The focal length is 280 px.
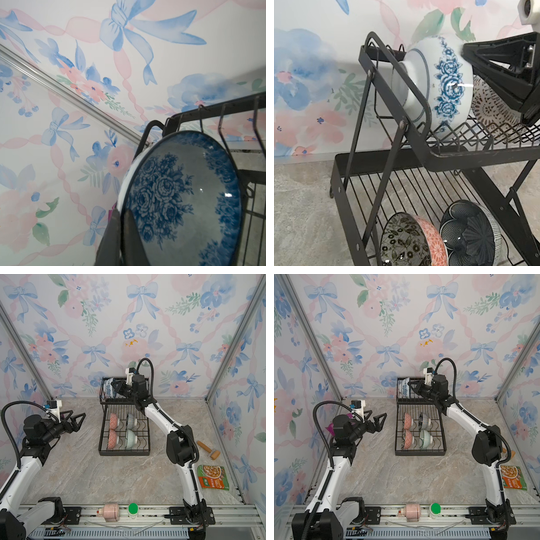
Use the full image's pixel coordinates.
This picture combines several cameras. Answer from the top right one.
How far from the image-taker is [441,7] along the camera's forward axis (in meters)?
0.511

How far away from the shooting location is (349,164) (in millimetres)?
417

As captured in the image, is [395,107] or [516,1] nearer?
[395,107]

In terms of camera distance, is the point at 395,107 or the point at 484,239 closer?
the point at 395,107

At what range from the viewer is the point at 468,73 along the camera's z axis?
0.276m

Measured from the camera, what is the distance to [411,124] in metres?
0.258

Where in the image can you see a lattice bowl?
[494, 113]

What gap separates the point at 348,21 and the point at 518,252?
47.3 cm

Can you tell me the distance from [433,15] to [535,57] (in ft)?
0.984

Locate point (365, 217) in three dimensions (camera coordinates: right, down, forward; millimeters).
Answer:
(-63, 128, 464)

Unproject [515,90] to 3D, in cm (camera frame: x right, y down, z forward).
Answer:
(10.8, -3.9, 26.2)

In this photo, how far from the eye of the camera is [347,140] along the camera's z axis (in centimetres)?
59.6

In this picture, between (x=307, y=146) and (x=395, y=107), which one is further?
(x=307, y=146)

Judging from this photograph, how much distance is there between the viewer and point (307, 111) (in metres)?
0.524

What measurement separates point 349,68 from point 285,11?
0.412 ft

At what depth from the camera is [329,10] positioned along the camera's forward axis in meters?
0.443

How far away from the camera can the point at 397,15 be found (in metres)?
0.487

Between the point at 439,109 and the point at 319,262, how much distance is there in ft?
0.894
